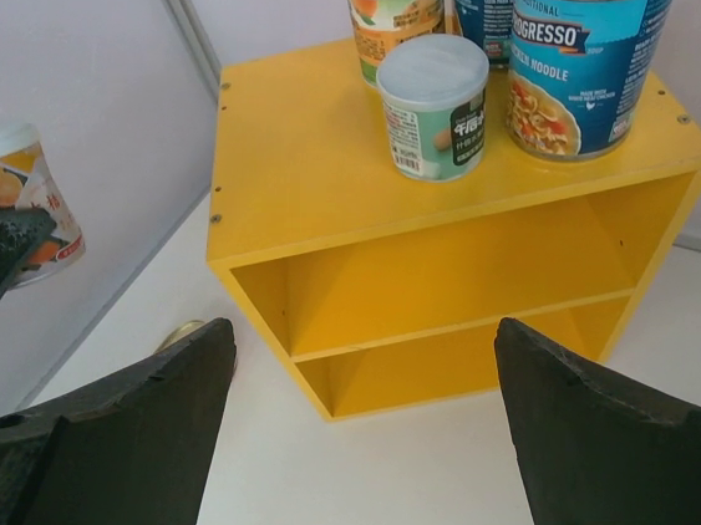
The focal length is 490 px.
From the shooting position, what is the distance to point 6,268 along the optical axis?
0.789 feet

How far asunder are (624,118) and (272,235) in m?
0.240

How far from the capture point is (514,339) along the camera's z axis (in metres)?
0.129

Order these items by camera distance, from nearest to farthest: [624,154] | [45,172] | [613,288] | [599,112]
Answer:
[45,172]
[599,112]
[624,154]
[613,288]

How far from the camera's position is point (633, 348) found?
1.916 feet

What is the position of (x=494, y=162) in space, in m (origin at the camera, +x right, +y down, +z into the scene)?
(0.100, -0.069, 0.335)

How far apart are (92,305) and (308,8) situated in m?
0.592

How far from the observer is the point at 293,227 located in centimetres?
33.6

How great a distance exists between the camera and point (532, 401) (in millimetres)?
114

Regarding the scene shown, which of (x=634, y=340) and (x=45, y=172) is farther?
(x=634, y=340)

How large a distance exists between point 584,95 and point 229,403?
55.5 cm

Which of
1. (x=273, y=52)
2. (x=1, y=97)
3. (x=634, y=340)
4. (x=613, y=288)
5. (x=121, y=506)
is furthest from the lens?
(x=273, y=52)

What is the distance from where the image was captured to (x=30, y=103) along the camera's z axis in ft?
2.183

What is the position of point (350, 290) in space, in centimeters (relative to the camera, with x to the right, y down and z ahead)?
(0.0, 2.8, 49.1)

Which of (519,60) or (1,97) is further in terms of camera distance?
(1,97)

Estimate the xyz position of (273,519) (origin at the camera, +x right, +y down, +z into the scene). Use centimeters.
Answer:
(-8.9, 29.6, 55.5)

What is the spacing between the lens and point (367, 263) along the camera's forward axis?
50.7cm

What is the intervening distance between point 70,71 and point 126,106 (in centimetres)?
9.8

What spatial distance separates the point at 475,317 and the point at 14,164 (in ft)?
1.180

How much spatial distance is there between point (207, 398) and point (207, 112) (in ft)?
2.955

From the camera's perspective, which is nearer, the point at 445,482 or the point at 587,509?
the point at 587,509

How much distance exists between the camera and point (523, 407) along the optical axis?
12.0 cm

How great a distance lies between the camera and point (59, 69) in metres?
0.683
